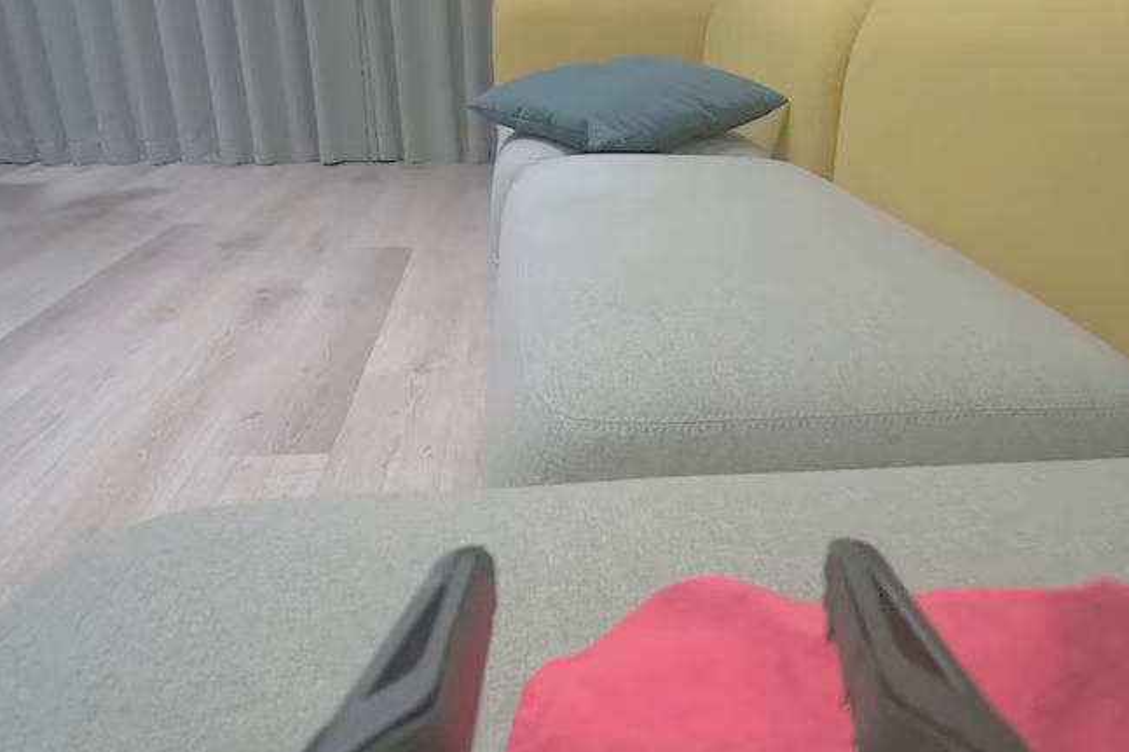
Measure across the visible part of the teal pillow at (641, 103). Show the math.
Physical size ≈ 65.5 cm
Opposite edges: (470, 103), (784, 103)
Size in pixels = 784 - 470 = 314 px
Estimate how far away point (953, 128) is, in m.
1.148
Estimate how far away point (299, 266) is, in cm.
213.9
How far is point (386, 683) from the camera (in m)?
0.086
